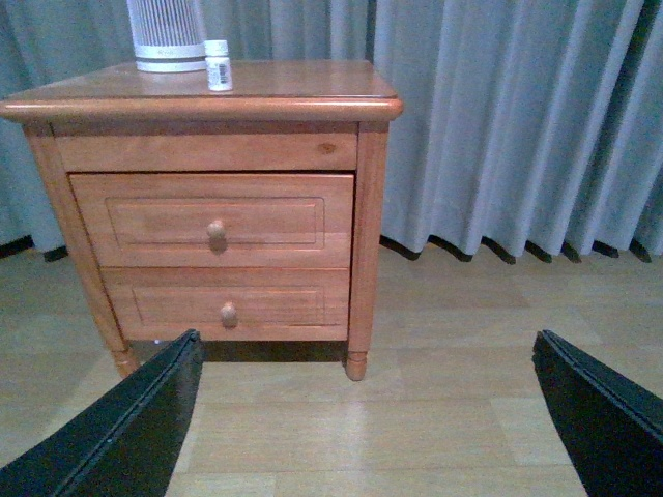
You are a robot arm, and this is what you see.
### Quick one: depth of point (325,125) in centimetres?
about 50.8 cm

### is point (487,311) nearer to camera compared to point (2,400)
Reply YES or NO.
NO

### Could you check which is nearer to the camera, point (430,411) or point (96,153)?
point (96,153)

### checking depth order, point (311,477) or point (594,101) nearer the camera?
point (311,477)

